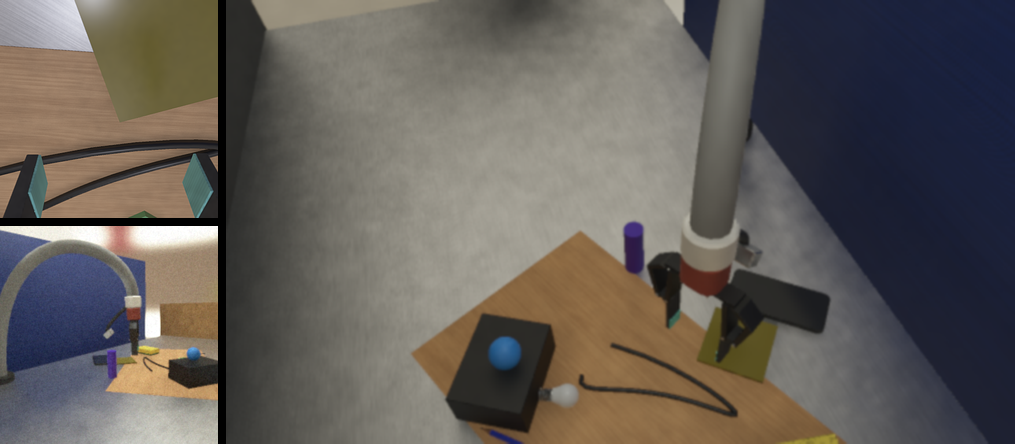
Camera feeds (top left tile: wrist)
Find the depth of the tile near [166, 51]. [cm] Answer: 11.6 cm
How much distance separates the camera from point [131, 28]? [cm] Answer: 10.7 cm
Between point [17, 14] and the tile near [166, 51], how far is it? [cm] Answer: 7.7 cm
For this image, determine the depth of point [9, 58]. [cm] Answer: 11.7 cm
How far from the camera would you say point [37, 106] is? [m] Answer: 0.139 m
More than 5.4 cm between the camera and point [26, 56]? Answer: yes
